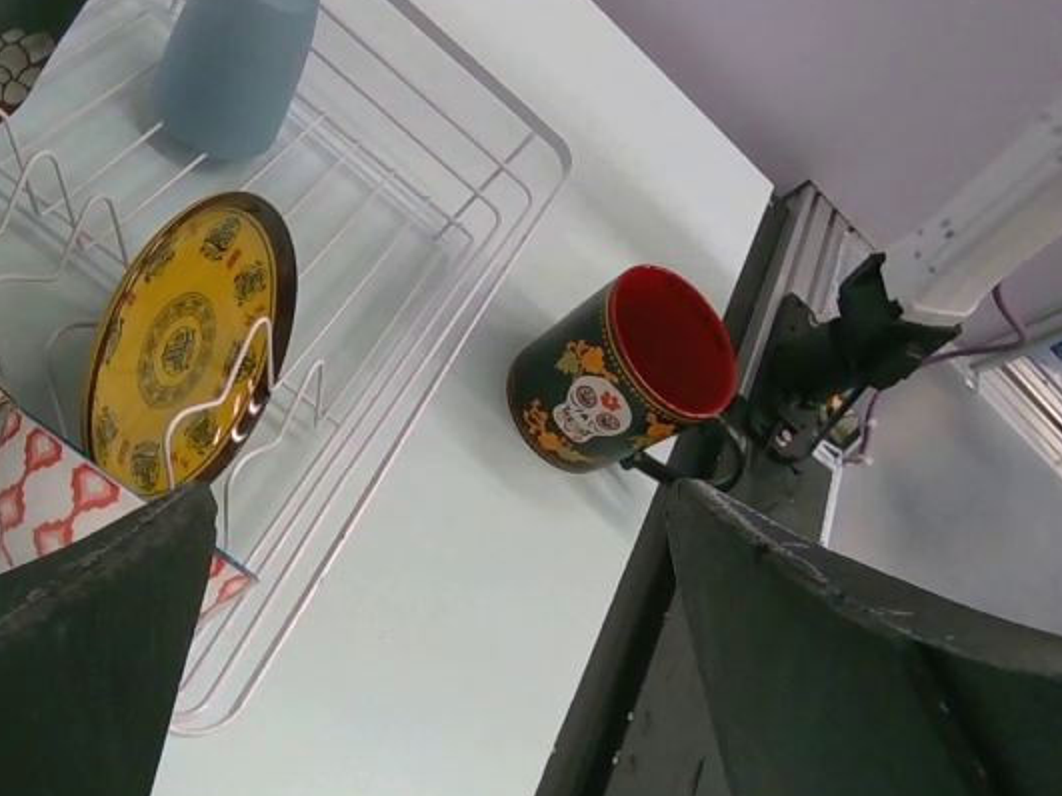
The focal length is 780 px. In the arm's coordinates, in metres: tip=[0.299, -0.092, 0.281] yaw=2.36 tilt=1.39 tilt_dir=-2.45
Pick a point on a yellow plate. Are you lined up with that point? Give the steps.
Yellow plate: pixel (217, 269)
Going straight down, the gripper lands at: (168, 687)
Offset right in the picture ≈ -0.021 m (measured in the arm's xy plane; from this camera angle, the point appears right of the landing spot)
Offset up in the picture ≈ 0.173 m
Picture right, in the arm's axes = (cos(yaw), sin(yaw)) = (cos(2.36), sin(2.36)) = (-0.710, 0.704)
Picture up, in the arm's axes = (-sin(yaw), cos(yaw)) = (-0.704, -0.710)
Move = offset right · picture right + offset up · picture up = -0.021 · (-0.710, 0.704) + 0.173 · (-0.704, -0.710) = (-0.107, -0.138) m
Goal = tip + move = (0.299, -0.092) + (-0.107, -0.138) = (0.192, -0.230) m
Length of the move = √((-0.107)² + (-0.138)²) = 0.175 m
Lined up (within 0.02 m)? 0.175 ≥ 0.02, so no
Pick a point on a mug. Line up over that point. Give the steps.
Mug: pixel (591, 403)
Going straight down, the gripper lands at: (168, 687)
Offset right in the picture ≈ 0.214 m
Offset up in the picture ≈ 0.173 m
Picture right, in the arm's axes = (cos(yaw), sin(yaw)) = (cos(2.36), sin(2.36)) = (-0.710, 0.704)
Picture up, in the arm's axes = (-sin(yaw), cos(yaw)) = (-0.704, -0.710)
Move = offset right · picture right + offset up · picture up = 0.214 · (-0.710, 0.704) + 0.173 · (-0.704, -0.710) = (-0.274, 0.028) m
Goal = tip + move = (0.299, -0.092) + (-0.274, 0.028) = (0.025, -0.064) m
Length of the move = √((-0.274)² + 0.028²) = 0.275 m
Lined up to begin with (within 0.02 m)? 0.275 ≥ 0.02, so no
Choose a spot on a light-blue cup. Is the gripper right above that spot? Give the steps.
Light-blue cup: pixel (231, 69)
Going straight down, the gripper lands at: (168, 687)
Offset right in the picture ≈ -0.033 m (measured in the arm's xy plane; from this camera angle, the point appears right of the landing spot)
Offset up in the picture ≈ 0.306 m
Picture right, in the arm's axes = (cos(yaw), sin(yaw)) = (cos(2.36), sin(2.36)) = (-0.710, 0.704)
Picture up, in the arm's axes = (-sin(yaw), cos(yaw)) = (-0.704, -0.710)
Move = offset right · picture right + offset up · picture up = -0.033 · (-0.710, 0.704) + 0.306 · (-0.704, -0.710) = (-0.192, -0.240) m
Goal = tip + move = (0.299, -0.092) + (-0.192, -0.240) = (0.107, -0.332) m
Length of the move = √((-0.192)² + (-0.240)²) = 0.307 m
Lined up (within 0.02 m)? 0.307 ≥ 0.02, so no
